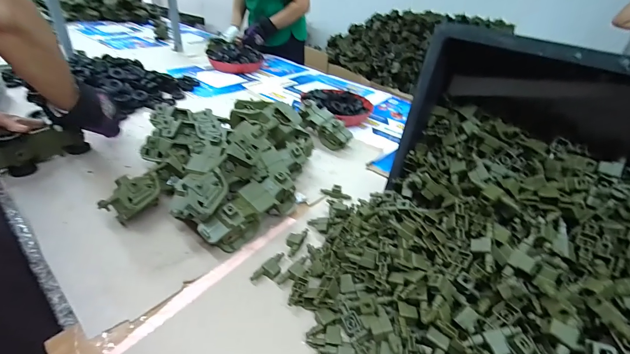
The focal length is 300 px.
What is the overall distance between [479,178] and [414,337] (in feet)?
0.796

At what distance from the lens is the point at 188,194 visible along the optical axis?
492 millimetres

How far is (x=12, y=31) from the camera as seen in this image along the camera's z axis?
0.422 m

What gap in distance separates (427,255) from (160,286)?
39.0 centimetres

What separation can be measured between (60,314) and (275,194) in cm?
34.1

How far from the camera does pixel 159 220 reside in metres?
0.565

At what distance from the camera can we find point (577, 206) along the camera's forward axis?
1.264 feet

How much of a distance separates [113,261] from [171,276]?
105mm

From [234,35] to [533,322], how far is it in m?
1.667

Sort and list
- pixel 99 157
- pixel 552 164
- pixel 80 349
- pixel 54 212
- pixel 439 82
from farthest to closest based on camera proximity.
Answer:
pixel 99 157, pixel 54 212, pixel 439 82, pixel 552 164, pixel 80 349

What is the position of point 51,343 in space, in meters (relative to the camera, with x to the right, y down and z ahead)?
(-0.323, 0.205, 0.372)

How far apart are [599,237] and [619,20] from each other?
160.0cm

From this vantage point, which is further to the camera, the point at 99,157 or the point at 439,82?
the point at 99,157

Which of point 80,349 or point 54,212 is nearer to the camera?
point 80,349

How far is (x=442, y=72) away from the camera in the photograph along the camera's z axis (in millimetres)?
479

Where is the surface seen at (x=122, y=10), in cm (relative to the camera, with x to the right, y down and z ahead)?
(-124.1, -107.6, 195.8)

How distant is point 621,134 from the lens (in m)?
0.439

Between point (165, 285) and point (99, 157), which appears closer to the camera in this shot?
point (165, 285)

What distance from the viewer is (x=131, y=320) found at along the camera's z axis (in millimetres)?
400

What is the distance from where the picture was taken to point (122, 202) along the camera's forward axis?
51.5cm

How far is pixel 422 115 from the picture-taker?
50.7 centimetres

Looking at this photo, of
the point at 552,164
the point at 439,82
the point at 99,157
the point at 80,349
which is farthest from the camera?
the point at 99,157

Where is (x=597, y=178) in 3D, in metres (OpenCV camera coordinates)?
(0.388, 0.003, 0.417)
